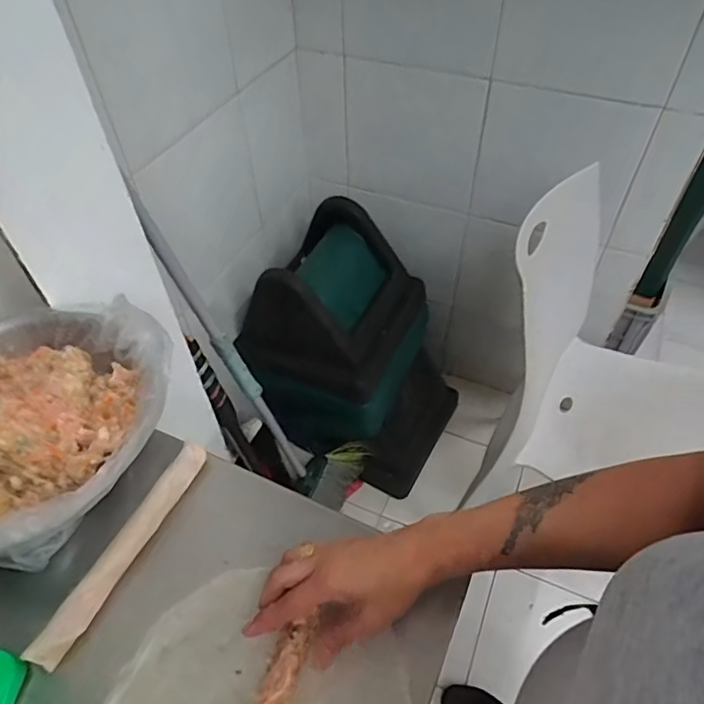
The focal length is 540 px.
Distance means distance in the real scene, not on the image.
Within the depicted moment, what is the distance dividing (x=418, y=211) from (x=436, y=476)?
27.23 inches

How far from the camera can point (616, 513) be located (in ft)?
1.249

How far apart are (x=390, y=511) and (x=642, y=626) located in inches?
48.32

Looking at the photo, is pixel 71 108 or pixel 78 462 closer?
pixel 78 462

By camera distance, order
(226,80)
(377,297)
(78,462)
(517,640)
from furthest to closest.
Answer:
(377,297) → (517,640) → (226,80) → (78,462)

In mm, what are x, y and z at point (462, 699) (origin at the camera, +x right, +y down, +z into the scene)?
(229, 716, 1123)

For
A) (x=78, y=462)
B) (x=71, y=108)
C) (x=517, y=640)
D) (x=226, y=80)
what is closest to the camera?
(x=78, y=462)

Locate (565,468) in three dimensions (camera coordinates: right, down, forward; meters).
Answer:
(0.387, 0.212, 0.987)

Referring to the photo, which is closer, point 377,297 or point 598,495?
point 598,495

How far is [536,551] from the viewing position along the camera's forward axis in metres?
0.397

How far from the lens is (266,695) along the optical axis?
0.398 meters

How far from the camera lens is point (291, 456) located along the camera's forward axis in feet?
4.015

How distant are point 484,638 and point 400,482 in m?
0.415

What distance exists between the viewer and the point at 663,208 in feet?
3.417

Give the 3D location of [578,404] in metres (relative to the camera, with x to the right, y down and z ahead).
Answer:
(0.431, 0.101, 1.039)

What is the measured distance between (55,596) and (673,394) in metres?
1.050

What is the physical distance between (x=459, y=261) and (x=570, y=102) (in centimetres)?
53.9

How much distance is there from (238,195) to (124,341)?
2.422 feet

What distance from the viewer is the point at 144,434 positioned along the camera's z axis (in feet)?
1.531

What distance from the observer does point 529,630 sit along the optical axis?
1.153 meters

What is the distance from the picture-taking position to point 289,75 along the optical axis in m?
1.256

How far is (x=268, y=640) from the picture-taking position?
43.8cm

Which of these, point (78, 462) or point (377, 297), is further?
point (377, 297)
